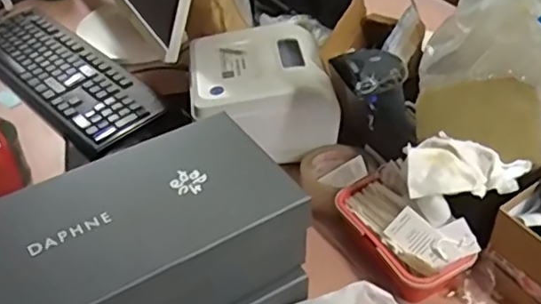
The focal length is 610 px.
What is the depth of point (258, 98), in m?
0.801
